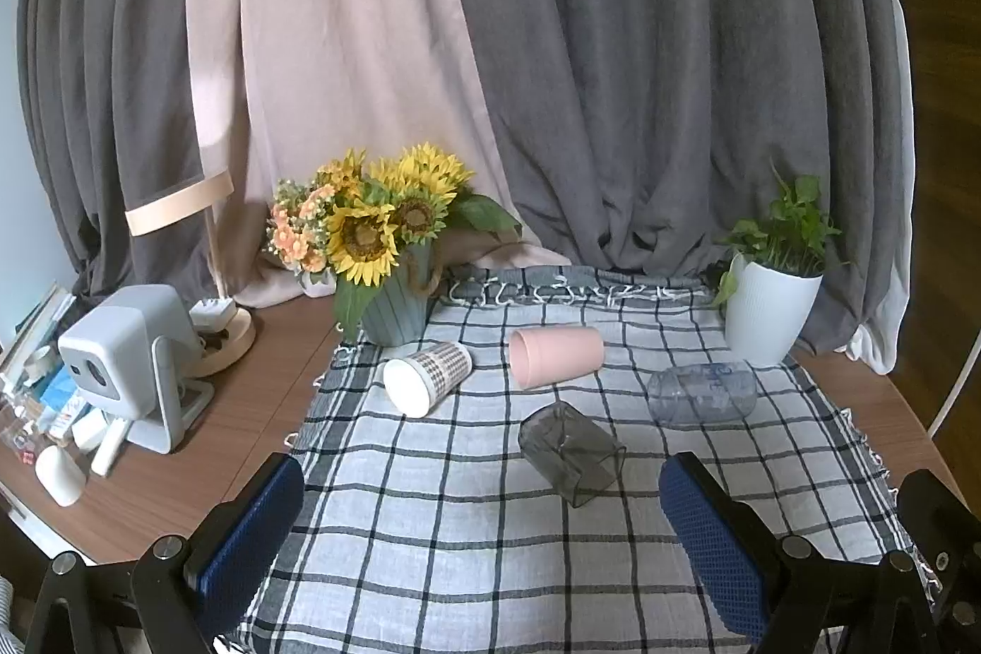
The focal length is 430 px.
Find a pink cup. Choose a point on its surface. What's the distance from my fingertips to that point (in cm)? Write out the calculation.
Where the fingertips would meet: pixel (480, 445), depth ≈ 13.1 cm
Pink cup: pixel (562, 352), depth ≈ 51.3 cm
Ahead = object depth - fingertip depth = 51.3 - 13.1 = 38.2 cm
Right of the fingertips ≈ 9.7 cm
Down from the fingertips ≈ -1.1 cm
Distance = sqrt(ahead^2 + right^2 + down^2) = sqrt(38.2^2 + 9.7^2 + (-1.1)^2) = 39.4 cm
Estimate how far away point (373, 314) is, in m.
0.595
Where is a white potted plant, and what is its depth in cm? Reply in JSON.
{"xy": [770, 284], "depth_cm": 46.8}
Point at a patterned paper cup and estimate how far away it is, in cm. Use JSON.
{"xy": [417, 381], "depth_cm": 47.7}
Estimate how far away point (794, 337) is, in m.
0.514
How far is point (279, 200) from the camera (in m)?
0.458
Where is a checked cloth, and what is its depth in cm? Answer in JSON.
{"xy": [433, 581], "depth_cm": 32.9}
